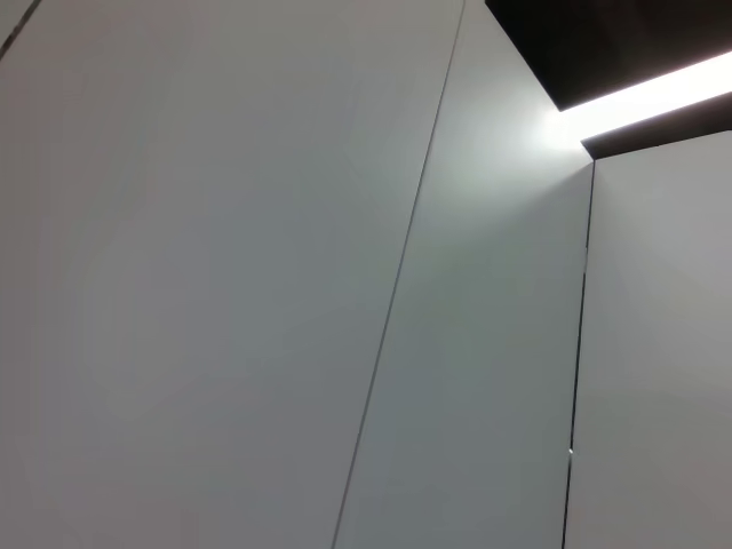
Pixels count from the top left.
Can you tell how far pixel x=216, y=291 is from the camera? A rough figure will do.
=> About 0.54 m
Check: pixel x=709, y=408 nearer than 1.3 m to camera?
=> Yes
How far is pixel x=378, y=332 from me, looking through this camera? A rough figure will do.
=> About 0.69 m
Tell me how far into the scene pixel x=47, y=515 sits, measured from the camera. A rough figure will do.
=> About 0.42 m
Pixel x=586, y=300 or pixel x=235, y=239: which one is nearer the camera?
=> Pixel x=235, y=239
